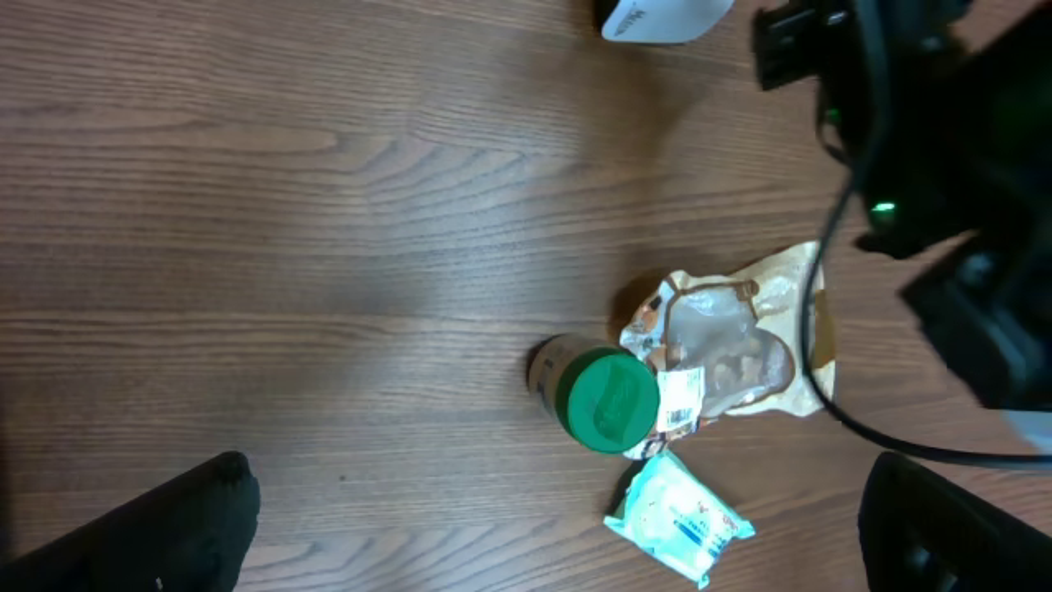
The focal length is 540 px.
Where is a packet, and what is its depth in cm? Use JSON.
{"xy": [674, 518], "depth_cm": 43.5}
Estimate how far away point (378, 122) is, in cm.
36.3
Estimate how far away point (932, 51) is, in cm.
23.4
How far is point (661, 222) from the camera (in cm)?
43.3
